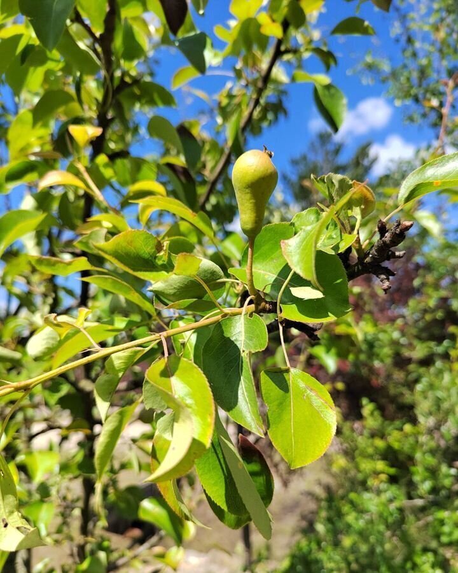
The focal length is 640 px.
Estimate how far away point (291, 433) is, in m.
0.336
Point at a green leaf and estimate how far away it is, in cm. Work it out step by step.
Pixel: (186, 410)
Endpoints: (175, 355), (186, 472)
Apparent size = √((186 − 175)² + (472 − 355)²) = 118 px
Actual size ≈ 5.5 cm
Depth = focal length × actual size ÷ apparent size = 640 × 5.5 ÷ 118 = 29.8 cm
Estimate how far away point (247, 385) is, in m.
0.343
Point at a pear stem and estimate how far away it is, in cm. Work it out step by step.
Pixel: (250, 269)
Endpoints: (250, 237), (255, 300)
Apparent size = √((255 − 250)² + (300 − 237)²) = 63 px
Actual size ≈ 3.6 cm
Depth = focal length × actual size ÷ apparent size = 640 × 3.6 ÷ 63 = 36.6 cm
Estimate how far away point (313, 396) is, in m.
0.340
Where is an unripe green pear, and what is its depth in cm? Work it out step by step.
Pixel: (254, 188)
Endpoints: (249, 238), (256, 149)
Apparent size = √((256 − 249)² + (238 − 149)²) = 89 px
Actual size ≈ 4.7 cm
Depth = focal length × actual size ÷ apparent size = 640 × 4.7 ÷ 89 = 33.8 cm
